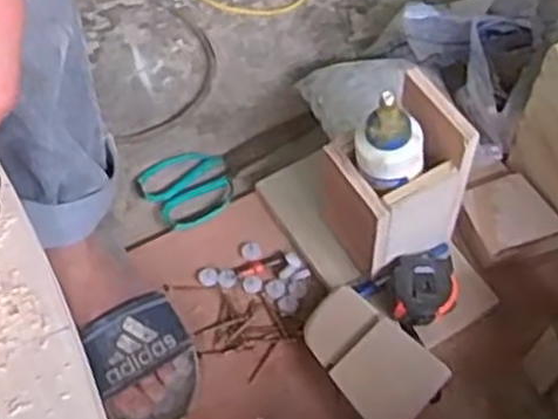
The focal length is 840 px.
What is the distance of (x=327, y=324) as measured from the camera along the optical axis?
838 millimetres

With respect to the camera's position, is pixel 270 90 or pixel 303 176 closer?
pixel 303 176

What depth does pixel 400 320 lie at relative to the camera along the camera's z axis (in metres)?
0.83

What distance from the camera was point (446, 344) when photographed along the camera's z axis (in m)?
0.86

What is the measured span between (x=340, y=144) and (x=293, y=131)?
0.675 feet

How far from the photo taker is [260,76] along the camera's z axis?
3.546 ft

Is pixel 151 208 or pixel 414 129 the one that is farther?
pixel 151 208

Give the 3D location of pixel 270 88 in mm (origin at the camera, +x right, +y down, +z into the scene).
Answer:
(-11, -153, 1065)

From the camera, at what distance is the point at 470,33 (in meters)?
0.90

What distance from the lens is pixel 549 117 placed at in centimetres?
84.7

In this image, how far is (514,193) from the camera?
915mm

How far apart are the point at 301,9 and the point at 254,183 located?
29.6 centimetres

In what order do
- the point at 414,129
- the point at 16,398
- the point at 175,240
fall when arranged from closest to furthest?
the point at 16,398 → the point at 414,129 → the point at 175,240

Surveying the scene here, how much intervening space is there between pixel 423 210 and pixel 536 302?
0.17 metres

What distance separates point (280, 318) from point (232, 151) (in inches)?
9.31

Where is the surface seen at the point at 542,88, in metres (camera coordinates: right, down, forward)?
(0.260, -0.120, 0.838)

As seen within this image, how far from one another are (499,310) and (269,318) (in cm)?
24.0

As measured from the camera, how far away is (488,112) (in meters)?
0.89

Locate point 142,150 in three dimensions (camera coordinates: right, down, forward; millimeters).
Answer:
(-166, -72, 1028)

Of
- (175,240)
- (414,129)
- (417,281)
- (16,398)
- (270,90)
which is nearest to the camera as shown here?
(16,398)

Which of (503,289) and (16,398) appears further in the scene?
(503,289)

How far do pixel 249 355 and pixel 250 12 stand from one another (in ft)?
1.64

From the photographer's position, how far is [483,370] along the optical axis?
84.6 cm
